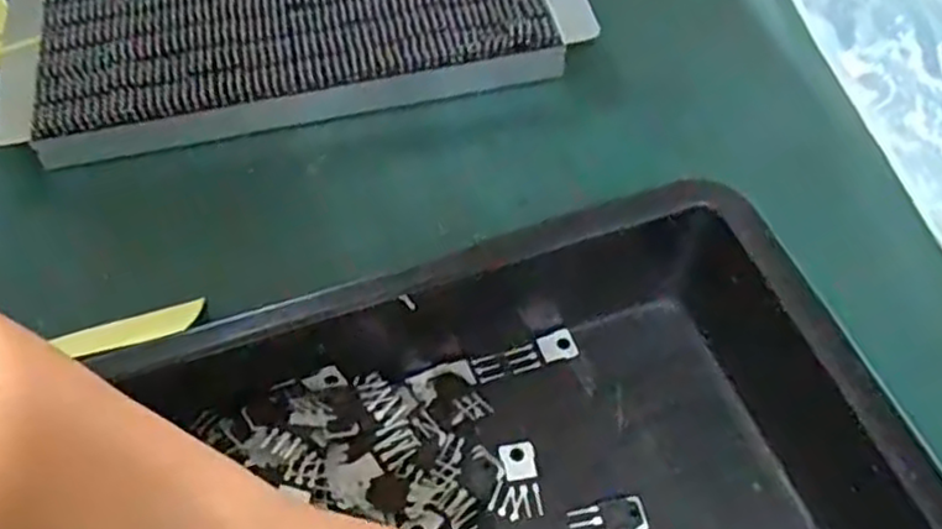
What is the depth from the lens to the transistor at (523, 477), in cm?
36.8
